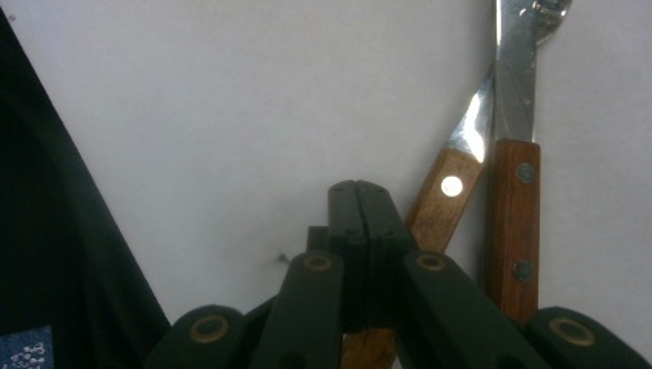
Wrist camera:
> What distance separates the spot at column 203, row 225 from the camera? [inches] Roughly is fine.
approx. 5 inches
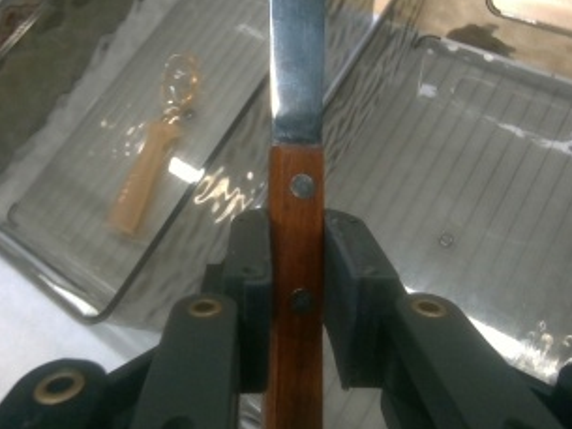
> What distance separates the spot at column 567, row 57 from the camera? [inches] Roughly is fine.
approx. 10 inches
